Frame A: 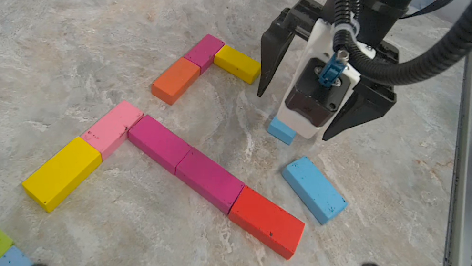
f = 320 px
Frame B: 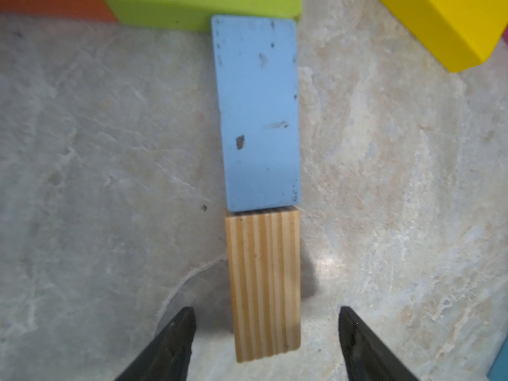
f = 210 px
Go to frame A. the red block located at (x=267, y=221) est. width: 0.032 m
